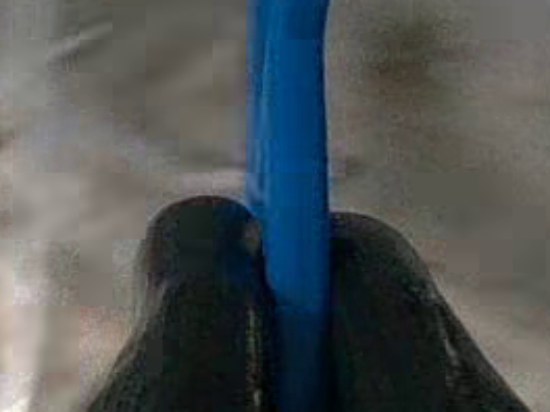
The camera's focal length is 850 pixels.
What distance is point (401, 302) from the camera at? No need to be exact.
0.07 m.
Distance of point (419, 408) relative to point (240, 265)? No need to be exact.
0.02 m.
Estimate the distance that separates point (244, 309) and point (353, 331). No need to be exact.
0.01 m.
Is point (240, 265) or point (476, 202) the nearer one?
Point (240, 265).
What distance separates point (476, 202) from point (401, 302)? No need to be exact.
0.92 m.
